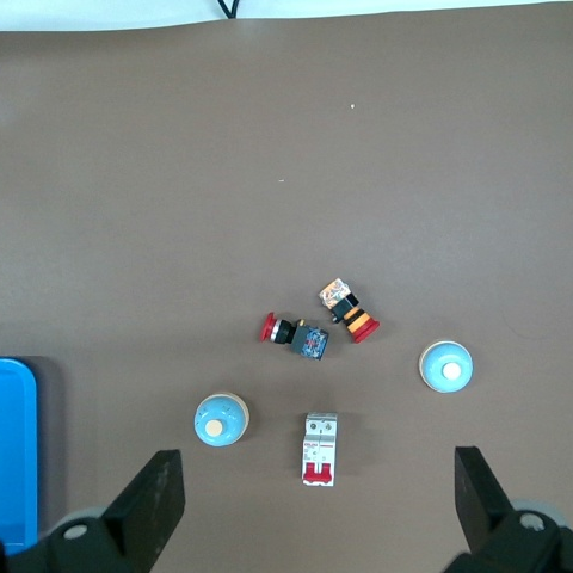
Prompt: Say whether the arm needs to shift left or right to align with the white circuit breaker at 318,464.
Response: Easy: left.

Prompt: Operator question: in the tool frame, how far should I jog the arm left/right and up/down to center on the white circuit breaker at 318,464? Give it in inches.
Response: The gripper should go 0.8 in to the left and 6.9 in down.

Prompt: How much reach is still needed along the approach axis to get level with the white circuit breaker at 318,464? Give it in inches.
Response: 13.0 in.

